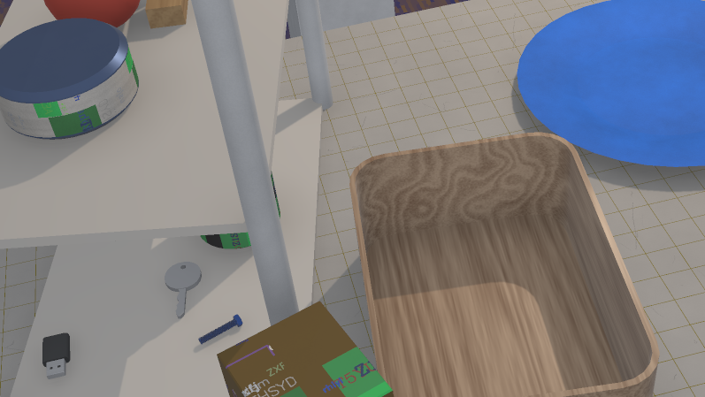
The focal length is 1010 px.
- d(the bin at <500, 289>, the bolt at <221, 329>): 195 millimeters
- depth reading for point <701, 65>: 865 millimeters
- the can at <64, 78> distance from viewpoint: 583 millimeters
